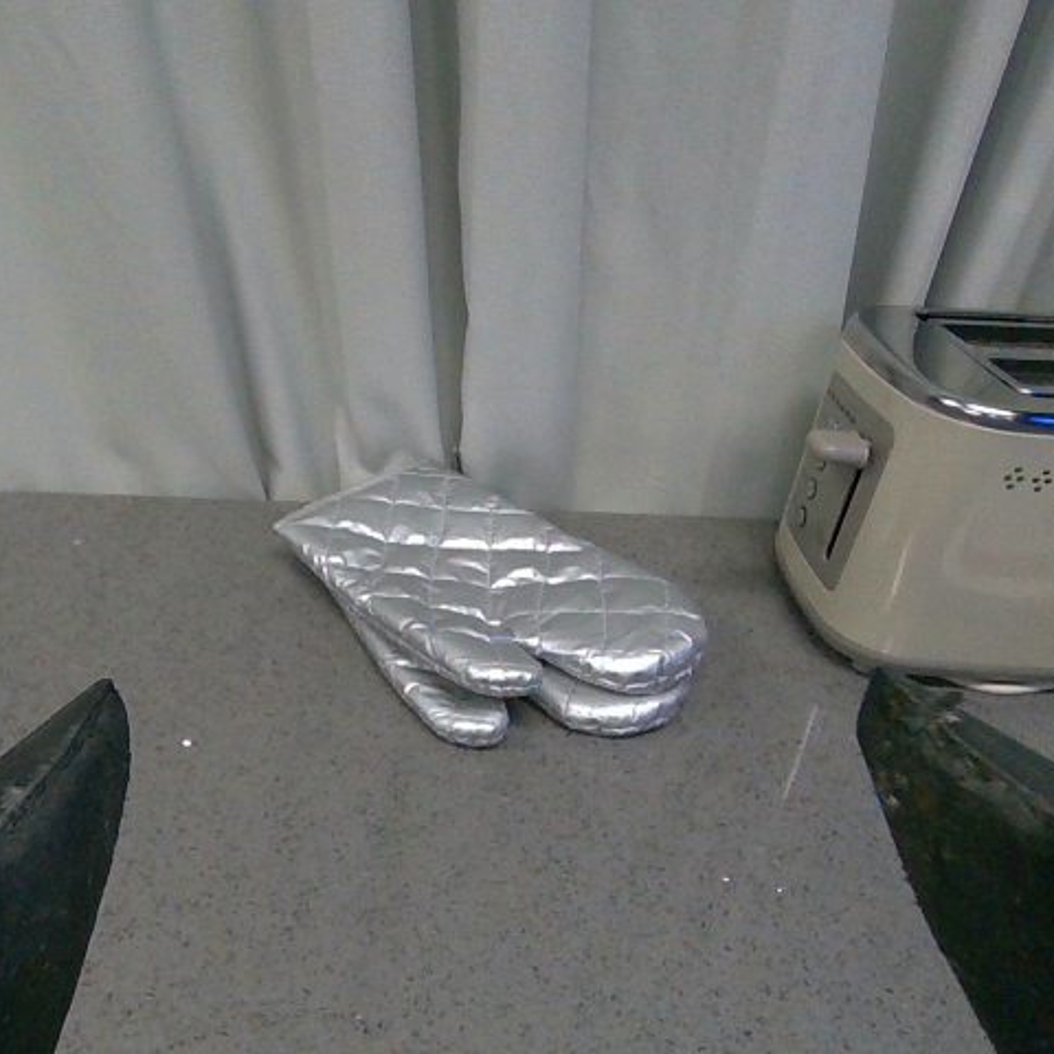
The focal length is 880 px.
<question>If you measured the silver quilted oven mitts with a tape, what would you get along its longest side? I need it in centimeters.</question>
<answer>28 centimetres.</answer>
